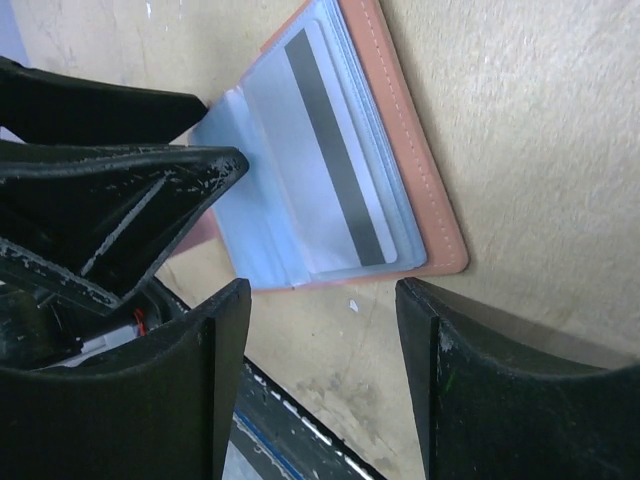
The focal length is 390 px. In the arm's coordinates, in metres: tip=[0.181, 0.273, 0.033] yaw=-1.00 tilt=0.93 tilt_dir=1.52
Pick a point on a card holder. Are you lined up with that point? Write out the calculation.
Card holder: pixel (321, 210)
Spot straight below the gripper: (349, 275)
Error right in the picture ≈ -0.014 m
Error up in the picture ≈ 0.024 m
Picture right, in the arm's axes = (cos(yaw), sin(yaw)) = (cos(-1.00), sin(-1.00)) = (0.540, -0.841)
Picture up, in the arm's axes = (-sin(yaw), cos(yaw)) = (0.841, 0.540)
Move = error right × picture right + error up × picture up = -0.014 × (0.540, -0.841) + 0.024 × (0.841, 0.540) = (0.013, 0.025) m
Goal = tip + move = (0.181, 0.273) + (0.013, 0.025) = (0.194, 0.298) m
Length of the move = √(0.013² + 0.025²) = 0.028 m
Lined up (within 0.02 m)? 0.028 ≥ 0.02, so no
